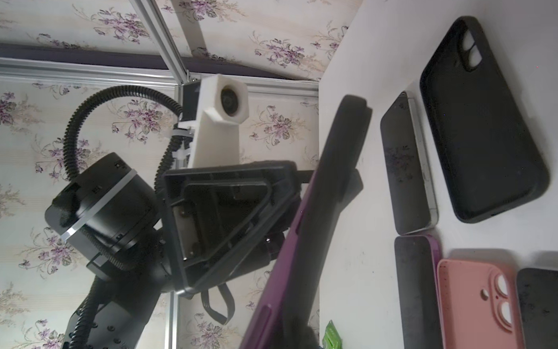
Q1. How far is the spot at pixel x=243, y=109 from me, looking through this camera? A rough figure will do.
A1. 238 mm.

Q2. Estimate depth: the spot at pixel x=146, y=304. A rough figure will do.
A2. 253 mm.

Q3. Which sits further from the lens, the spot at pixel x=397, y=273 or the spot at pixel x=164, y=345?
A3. The spot at pixel x=164, y=345.

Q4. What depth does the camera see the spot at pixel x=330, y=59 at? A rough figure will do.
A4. 680 mm.

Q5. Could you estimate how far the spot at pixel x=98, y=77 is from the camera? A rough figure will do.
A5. 746 mm.

